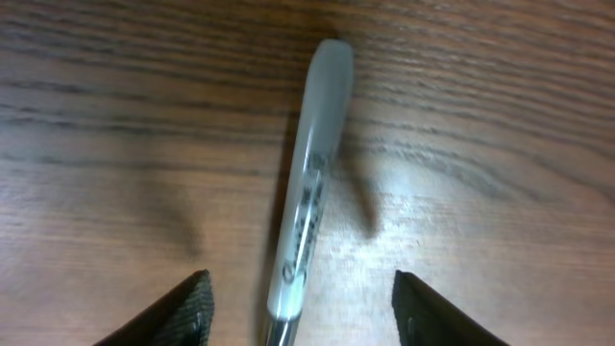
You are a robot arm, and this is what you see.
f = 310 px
- For this image, determine the depth of the surface at (x=262, y=47). In cm, please.
- 8 cm.
- Can you tell how far the surface at (x=45, y=257) is from the camera (cm)?
- 10 cm.
- depth of the surface at (x=382, y=150)
In cm, please.
- 9 cm.
- I need the actual distance from the surface at (x=382, y=150) to the surface at (x=585, y=210), not the on-screen one. In cm, please.
- 8 cm.
- Kindly provide the distance between the surface at (x=538, y=175) and the surface at (x=113, y=174). In cm, please.
- 13 cm.
- Let me know the depth of the surface at (x=538, y=175). In cm, please.
- 10 cm.
